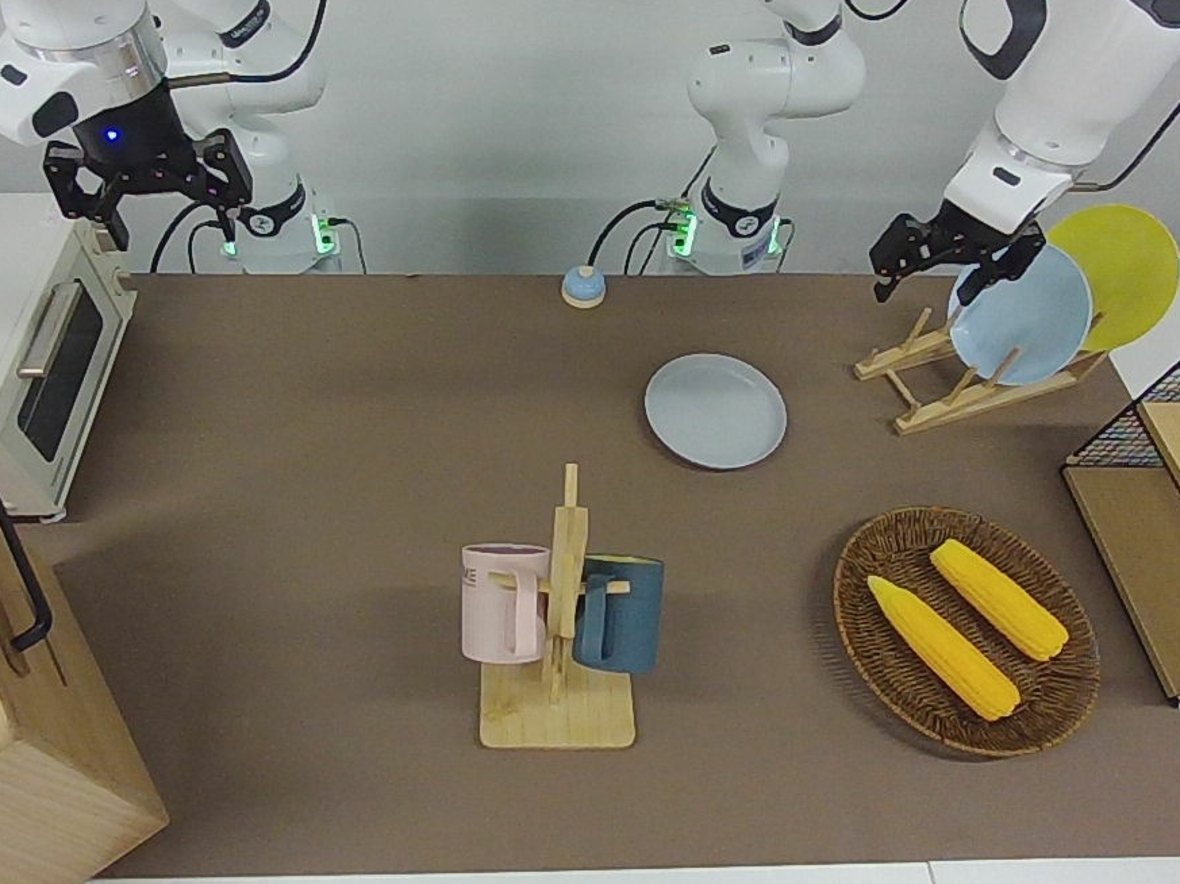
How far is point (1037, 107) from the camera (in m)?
0.648
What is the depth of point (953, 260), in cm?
80.6
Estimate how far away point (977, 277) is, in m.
0.842
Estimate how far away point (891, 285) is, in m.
0.836
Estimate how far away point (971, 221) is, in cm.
74.1
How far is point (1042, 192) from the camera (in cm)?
66.9
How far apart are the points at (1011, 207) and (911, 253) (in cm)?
14.8
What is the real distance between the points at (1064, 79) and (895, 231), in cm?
19.3
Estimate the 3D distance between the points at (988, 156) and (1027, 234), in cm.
14.9
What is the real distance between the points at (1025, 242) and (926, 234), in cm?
10.1
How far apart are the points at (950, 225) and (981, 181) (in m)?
0.088
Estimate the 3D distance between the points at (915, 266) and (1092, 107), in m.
0.206
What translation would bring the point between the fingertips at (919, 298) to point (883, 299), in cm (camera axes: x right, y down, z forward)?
-4.6, 0.4, -1.8
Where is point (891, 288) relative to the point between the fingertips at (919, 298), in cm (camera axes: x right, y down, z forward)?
-4.4, -0.5, -3.1
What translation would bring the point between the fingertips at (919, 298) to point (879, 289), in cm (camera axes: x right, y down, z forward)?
-5.2, -0.5, -2.2
